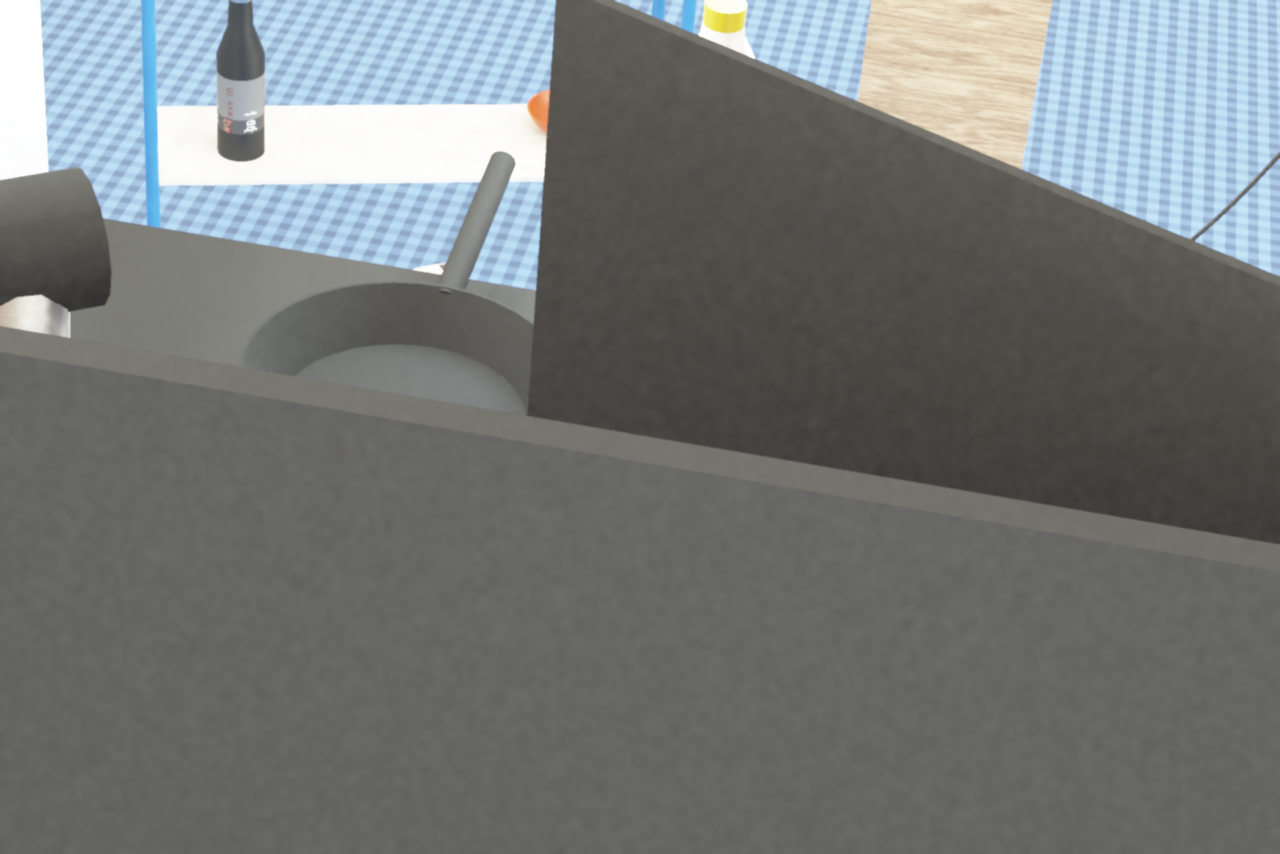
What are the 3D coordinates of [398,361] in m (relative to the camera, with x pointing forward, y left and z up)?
(2.109, 0.184, 0.050)

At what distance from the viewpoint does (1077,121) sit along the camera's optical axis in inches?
172.25

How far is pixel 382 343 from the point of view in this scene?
2126 mm

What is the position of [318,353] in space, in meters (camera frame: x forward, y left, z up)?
(2.102, 0.245, 0.056)

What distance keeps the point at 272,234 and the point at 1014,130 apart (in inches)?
41.67

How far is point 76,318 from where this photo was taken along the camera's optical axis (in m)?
2.132

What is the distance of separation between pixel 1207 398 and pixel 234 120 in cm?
222.5

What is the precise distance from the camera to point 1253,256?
407.7 cm

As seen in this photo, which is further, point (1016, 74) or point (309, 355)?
point (1016, 74)

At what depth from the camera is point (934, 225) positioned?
4.744 feet

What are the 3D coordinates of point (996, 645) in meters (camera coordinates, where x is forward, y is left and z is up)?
(1.249, -0.161, -0.099)

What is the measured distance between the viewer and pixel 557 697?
1.313 metres

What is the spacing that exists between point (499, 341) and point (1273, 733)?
96.8 centimetres

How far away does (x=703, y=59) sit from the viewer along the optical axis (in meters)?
1.493

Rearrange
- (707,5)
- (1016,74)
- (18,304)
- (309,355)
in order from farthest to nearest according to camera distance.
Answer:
(1016,74)
(309,355)
(707,5)
(18,304)

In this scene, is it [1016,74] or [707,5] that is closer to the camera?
[707,5]

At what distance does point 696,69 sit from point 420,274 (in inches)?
29.75

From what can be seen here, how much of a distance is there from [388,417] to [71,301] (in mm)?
355

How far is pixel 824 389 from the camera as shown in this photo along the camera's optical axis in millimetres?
1544

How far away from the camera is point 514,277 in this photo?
12.694 feet

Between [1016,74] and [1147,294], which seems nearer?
[1147,294]

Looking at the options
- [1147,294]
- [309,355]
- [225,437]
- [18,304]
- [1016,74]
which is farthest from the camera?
[1016,74]

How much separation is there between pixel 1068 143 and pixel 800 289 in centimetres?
287.5
